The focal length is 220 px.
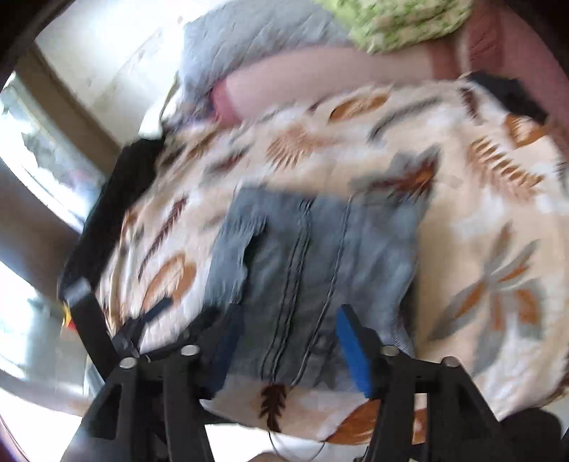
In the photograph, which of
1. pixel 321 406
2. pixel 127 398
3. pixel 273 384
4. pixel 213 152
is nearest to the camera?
pixel 127 398

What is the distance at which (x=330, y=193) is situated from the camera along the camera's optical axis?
0.993 ft

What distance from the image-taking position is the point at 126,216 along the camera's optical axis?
573mm

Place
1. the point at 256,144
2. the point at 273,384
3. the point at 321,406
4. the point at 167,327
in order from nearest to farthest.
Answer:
1. the point at 321,406
2. the point at 273,384
3. the point at 167,327
4. the point at 256,144

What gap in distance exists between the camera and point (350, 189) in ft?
0.952

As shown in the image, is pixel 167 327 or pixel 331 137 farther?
pixel 331 137

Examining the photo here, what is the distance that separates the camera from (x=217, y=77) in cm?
59.2

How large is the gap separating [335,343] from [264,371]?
0.069m

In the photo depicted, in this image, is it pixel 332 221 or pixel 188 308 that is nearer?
pixel 332 221

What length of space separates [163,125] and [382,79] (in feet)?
2.655

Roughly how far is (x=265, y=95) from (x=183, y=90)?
31.6 cm

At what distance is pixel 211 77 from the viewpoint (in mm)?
586

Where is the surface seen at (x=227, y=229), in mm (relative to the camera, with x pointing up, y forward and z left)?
(3, 262, 69)

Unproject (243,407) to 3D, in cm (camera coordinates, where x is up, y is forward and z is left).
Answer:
(-19.1, 17.9, 4.5)

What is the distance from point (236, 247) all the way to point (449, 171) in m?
0.294

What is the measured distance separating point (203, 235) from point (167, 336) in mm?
186

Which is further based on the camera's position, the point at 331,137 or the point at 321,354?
the point at 331,137

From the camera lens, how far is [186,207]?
466mm

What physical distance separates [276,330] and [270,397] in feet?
0.274

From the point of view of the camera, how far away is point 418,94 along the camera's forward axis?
371mm

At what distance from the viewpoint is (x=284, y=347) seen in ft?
0.555

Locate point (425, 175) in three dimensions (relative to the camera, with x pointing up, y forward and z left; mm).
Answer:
(78, 247, -190)

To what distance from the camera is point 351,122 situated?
1.290ft
